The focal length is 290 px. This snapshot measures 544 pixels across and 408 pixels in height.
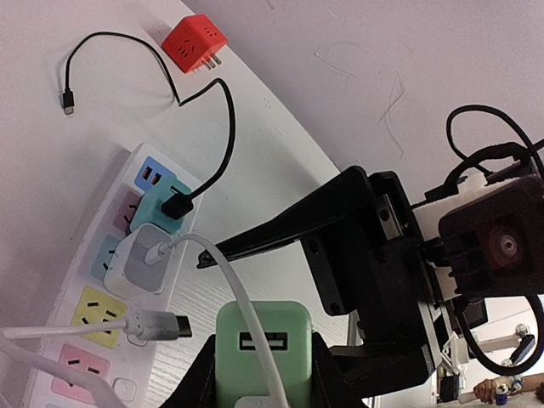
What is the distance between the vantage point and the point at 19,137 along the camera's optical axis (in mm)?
178

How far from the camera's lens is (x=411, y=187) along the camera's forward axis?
2.290ft

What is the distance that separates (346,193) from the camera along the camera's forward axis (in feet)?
0.400

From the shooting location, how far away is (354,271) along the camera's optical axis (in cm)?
15.2

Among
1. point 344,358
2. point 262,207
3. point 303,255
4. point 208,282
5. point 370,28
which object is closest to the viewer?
point 344,358

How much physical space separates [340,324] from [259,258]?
195 millimetres

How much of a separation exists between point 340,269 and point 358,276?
12mm

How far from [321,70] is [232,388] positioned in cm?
57.2

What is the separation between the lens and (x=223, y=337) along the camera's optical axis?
0.076m

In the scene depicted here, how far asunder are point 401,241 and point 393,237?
11 mm

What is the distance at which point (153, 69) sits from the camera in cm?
32.5

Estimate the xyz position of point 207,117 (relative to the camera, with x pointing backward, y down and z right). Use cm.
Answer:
(-37.0, -10.8, -7.4)

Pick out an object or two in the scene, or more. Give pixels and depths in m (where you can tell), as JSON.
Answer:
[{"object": "green plug", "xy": [238, 367], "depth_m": 0.070}, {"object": "white adapter", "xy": [136, 263], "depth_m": 0.156}, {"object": "teal adapter", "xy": [157, 209], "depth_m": 0.179}, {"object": "yellow outlet", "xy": [93, 311], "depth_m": 0.159}, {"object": "black cable", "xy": [231, 127]}]

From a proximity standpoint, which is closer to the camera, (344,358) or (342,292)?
(344,358)

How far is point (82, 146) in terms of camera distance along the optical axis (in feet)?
0.733

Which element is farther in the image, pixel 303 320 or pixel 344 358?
pixel 344 358

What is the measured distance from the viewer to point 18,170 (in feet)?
0.560

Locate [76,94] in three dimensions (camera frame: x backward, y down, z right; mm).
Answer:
(-233, -103, -184)
